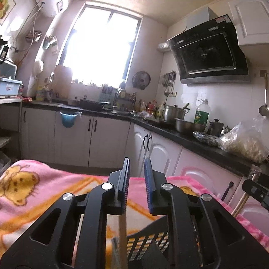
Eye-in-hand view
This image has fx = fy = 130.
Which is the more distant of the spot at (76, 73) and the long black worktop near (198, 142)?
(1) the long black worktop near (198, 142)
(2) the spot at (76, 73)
2
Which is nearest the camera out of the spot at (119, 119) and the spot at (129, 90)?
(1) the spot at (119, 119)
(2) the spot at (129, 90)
1
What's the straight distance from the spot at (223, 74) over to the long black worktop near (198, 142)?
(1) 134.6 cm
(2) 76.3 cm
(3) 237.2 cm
2
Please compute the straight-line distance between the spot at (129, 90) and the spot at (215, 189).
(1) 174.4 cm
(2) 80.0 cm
1
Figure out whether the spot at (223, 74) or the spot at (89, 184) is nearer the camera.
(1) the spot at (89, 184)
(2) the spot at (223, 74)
1
